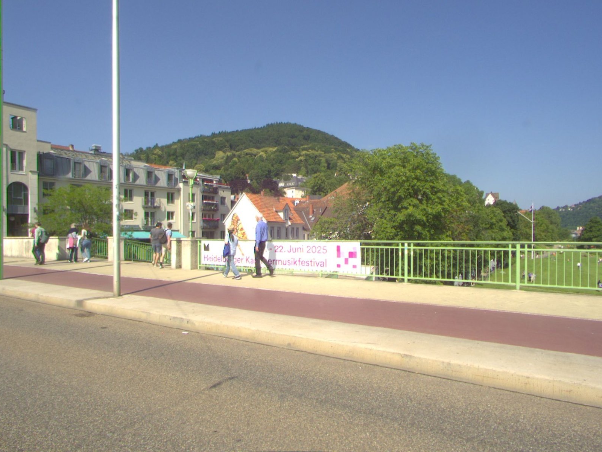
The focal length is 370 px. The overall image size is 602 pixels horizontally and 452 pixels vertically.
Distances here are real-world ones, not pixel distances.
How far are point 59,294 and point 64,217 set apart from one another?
32.8m

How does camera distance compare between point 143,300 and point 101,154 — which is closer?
point 143,300

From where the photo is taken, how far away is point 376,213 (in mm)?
29844

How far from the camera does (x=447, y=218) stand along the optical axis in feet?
108

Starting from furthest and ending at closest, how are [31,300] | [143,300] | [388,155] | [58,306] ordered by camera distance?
[388,155]
[31,300]
[58,306]
[143,300]

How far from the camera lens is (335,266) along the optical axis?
10515 mm

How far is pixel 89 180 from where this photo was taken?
1780 inches

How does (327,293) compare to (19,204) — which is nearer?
(327,293)

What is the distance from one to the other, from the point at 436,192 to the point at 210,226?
37.5 m

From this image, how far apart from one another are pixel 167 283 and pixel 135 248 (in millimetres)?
9653

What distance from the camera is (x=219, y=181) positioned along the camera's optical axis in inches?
2412

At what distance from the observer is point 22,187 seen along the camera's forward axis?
39492 mm

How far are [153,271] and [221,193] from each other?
5043cm

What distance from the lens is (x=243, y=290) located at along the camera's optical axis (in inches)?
340

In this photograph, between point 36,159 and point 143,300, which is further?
point 36,159

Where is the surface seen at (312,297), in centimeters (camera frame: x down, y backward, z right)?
(144, -775, 24)

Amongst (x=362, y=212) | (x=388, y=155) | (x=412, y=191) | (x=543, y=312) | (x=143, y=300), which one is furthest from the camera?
(x=388, y=155)

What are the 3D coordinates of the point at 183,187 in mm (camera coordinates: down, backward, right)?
(-5518, -54701, -17525)

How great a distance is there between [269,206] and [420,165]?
2903 cm

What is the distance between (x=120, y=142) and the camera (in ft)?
26.5

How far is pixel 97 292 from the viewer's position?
852 cm

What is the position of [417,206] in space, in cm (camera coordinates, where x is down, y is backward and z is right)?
(-146, -2871, 900)

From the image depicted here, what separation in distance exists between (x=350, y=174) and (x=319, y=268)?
2552 cm
